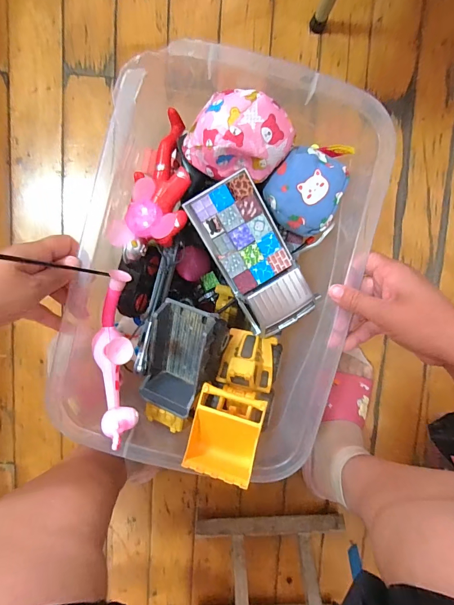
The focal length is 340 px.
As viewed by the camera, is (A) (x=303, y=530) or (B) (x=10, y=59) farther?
(A) (x=303, y=530)

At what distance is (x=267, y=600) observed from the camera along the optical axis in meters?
0.631

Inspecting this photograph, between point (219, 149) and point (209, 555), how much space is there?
0.649m

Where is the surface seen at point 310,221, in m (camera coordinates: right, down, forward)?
(0.090, -0.087, 0.372)

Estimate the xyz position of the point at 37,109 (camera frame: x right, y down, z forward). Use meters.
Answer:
(-0.281, -0.287, 0.510)

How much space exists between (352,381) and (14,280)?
46.7cm

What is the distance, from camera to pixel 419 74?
0.545m

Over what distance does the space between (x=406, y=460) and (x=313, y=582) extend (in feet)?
0.838

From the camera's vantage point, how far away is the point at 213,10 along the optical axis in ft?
1.681

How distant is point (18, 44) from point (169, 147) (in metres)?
0.332

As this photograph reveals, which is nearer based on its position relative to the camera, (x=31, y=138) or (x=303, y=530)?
(x=31, y=138)

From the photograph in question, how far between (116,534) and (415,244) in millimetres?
701

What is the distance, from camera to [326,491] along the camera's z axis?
488mm

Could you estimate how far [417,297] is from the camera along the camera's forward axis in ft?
0.922

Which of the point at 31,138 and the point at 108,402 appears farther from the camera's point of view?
the point at 31,138

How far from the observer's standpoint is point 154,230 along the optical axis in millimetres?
315

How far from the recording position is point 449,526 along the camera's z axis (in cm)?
18.3

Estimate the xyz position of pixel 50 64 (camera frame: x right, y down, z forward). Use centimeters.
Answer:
(-25.7, -34.8, 50.4)

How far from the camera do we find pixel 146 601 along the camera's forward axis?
2.009 ft

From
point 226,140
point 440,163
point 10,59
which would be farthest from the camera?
point 440,163

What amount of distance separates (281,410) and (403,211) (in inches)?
15.11

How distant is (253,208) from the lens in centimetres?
33.8

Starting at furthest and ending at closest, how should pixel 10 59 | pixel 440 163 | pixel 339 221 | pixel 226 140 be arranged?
pixel 440 163, pixel 10 59, pixel 339 221, pixel 226 140
